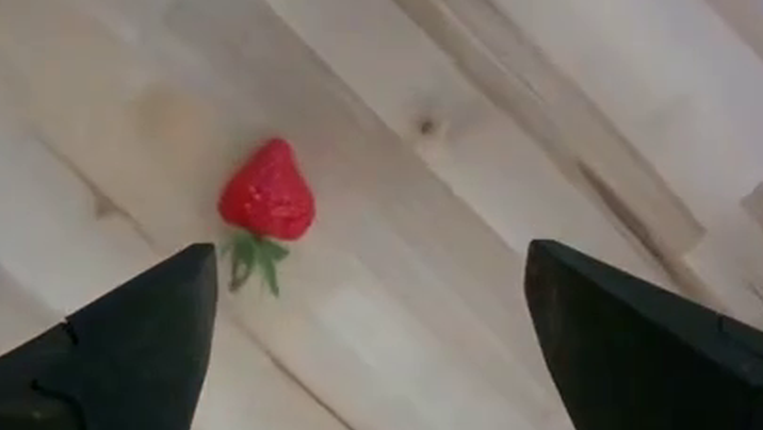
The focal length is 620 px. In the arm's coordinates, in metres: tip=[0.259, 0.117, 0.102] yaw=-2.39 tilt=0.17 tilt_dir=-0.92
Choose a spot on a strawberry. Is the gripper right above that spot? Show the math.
Strawberry: at (266, 193)
Going straight down, the gripper lands at: (353, 161)
Gap right in the image ≈ -0.030 m
Gap up in the image ≈ -0.005 m
Image right, in the arm's axes = (cos(yaw), sin(yaw)) = (cos(-2.39), sin(-2.39)) = (-0.731, -0.683)
Image up, in the arm's axes = (-sin(yaw), cos(yaw)) = (0.683, -0.731)
Move = gap right × image right + gap up × image up = -0.030 × (-0.731, -0.683) + (-0.005) × (0.683, -0.731) = (0.019, 0.024) m
Goal = tip + move = (0.259, 0.117) + (0.019, 0.024) = (0.278, 0.141) m
Distance to move = √(0.019² + 0.024²) = 0.031 m
Lined up (within 0.02 m)? 0.031 ≥ 0.02, so no
